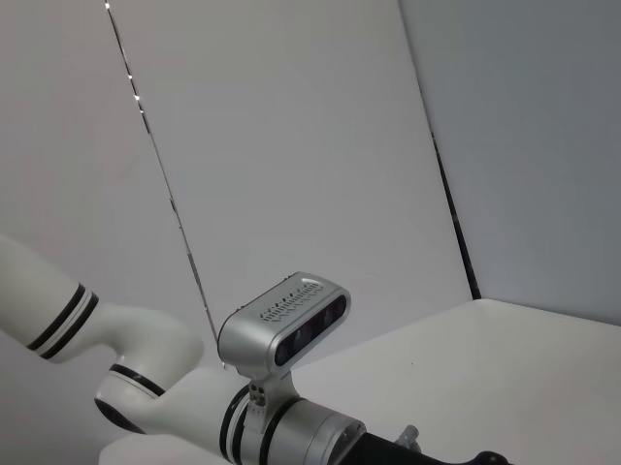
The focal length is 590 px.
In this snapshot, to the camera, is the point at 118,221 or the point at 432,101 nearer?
the point at 118,221

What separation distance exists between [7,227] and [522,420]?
0.62 meters

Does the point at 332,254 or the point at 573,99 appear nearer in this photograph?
the point at 573,99

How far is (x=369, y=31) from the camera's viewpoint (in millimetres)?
860

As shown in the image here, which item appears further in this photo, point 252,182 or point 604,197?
point 252,182

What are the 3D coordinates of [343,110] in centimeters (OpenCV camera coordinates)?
(3.8, -17.9, 85.5)

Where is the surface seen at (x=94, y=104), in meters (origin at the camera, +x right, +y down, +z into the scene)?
(-0.282, -0.165, 0.751)

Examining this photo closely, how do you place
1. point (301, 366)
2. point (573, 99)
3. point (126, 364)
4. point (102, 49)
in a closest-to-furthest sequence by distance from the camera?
1. point (126, 364)
2. point (573, 99)
3. point (102, 49)
4. point (301, 366)

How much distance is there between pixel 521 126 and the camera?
723 mm

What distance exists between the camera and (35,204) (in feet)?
2.42

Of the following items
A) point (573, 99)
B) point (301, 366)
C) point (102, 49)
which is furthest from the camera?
point (301, 366)

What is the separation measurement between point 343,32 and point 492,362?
0.50 m

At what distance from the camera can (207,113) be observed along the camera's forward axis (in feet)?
2.61

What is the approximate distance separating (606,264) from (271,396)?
0.48 meters

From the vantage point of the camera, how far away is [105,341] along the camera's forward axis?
439mm

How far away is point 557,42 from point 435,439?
42.9cm

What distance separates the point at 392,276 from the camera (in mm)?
895

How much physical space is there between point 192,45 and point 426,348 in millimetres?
508

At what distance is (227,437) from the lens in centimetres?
36.9

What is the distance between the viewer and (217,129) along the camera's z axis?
80.0 cm

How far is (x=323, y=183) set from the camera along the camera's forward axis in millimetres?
852

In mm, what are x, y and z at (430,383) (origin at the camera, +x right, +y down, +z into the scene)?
(128, 169, 666)

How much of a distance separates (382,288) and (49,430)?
0.49 meters
